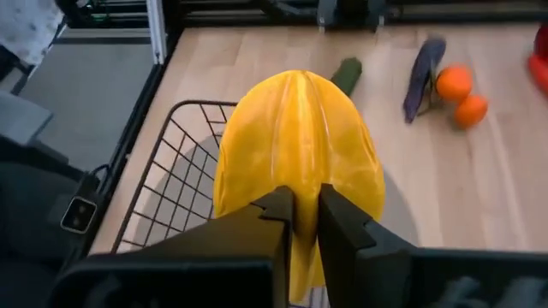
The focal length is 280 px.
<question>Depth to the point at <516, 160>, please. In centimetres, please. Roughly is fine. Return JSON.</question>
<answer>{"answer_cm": 37}</answer>
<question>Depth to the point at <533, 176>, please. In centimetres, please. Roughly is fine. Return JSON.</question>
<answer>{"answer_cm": 35}</answer>
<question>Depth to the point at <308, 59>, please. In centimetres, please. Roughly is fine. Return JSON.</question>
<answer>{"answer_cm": 50}</answer>
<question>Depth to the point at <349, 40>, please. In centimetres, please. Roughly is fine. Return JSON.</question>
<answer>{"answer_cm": 51}</answer>
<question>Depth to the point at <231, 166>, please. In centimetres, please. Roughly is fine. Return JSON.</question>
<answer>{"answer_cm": 12}</answer>
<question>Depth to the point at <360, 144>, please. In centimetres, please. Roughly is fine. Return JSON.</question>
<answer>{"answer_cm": 12}</answer>
